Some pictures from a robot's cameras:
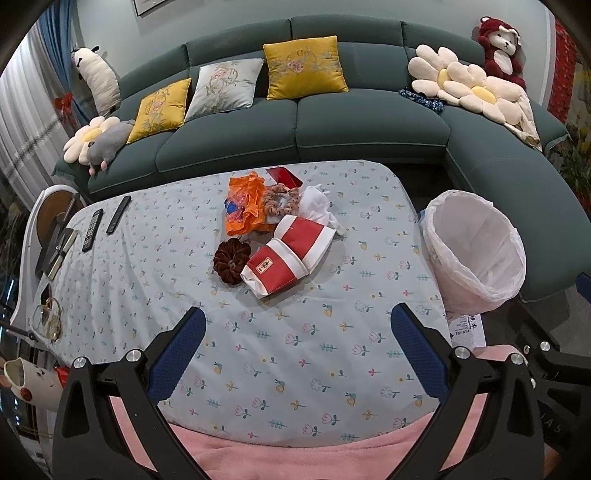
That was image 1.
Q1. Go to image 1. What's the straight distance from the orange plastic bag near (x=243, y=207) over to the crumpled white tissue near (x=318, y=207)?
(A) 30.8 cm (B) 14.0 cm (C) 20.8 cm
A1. (B) 14.0 cm

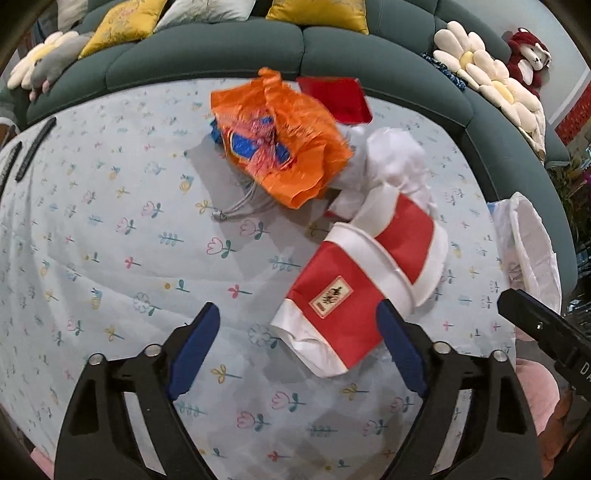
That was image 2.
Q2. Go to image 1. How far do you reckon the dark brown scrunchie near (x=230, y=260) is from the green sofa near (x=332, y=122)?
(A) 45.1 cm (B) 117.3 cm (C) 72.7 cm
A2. (C) 72.7 cm

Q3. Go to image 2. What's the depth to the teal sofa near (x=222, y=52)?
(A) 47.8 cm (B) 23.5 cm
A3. (A) 47.8 cm

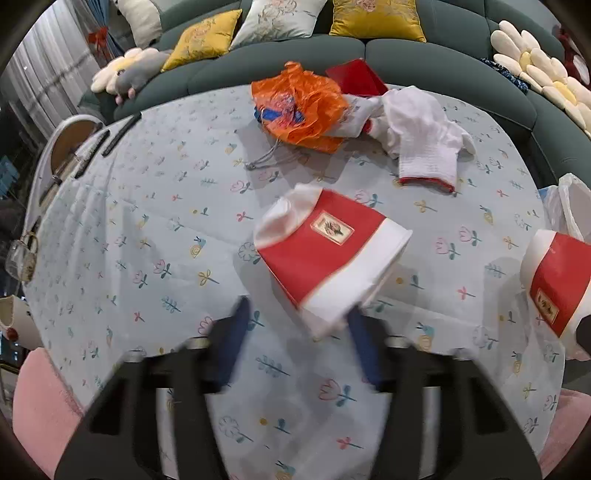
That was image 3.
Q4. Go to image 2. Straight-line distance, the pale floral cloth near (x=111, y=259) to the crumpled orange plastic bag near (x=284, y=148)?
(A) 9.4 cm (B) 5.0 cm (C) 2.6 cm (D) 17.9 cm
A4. (D) 17.9 cm

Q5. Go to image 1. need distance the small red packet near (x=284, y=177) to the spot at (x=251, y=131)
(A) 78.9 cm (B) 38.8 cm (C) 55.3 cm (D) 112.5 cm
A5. (C) 55.3 cm

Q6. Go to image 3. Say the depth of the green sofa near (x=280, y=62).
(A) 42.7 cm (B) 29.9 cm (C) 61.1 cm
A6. (C) 61.1 cm

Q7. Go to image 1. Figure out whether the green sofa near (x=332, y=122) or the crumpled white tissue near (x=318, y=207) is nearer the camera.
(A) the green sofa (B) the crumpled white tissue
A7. (B) the crumpled white tissue

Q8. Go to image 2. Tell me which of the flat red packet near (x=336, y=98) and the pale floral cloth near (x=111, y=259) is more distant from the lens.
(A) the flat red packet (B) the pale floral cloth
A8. (A) the flat red packet

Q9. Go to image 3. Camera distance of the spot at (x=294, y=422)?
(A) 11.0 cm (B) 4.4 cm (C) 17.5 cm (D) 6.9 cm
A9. (A) 11.0 cm

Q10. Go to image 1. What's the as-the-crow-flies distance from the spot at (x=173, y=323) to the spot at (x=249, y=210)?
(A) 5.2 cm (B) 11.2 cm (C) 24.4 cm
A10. (C) 24.4 cm

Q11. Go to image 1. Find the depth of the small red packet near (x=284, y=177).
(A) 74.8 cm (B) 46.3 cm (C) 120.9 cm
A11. (B) 46.3 cm

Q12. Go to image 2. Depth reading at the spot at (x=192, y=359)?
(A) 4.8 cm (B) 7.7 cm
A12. (B) 7.7 cm

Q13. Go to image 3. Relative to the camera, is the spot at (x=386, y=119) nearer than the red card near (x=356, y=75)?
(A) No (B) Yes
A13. (B) Yes

